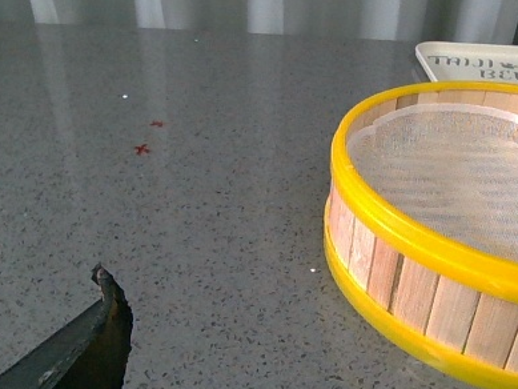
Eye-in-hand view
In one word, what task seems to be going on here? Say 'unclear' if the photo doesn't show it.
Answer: Unclear
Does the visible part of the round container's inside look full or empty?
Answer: It looks empty
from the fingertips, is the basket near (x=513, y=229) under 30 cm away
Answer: Yes.
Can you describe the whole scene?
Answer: A speckled dark grey surface fills most of the view, with two small red marks on it. On the right is a round container with wooden slats and yellow rims, and behind it is a pale tray with dark lettering. A dark gripper finger reaches in at the bottom left.
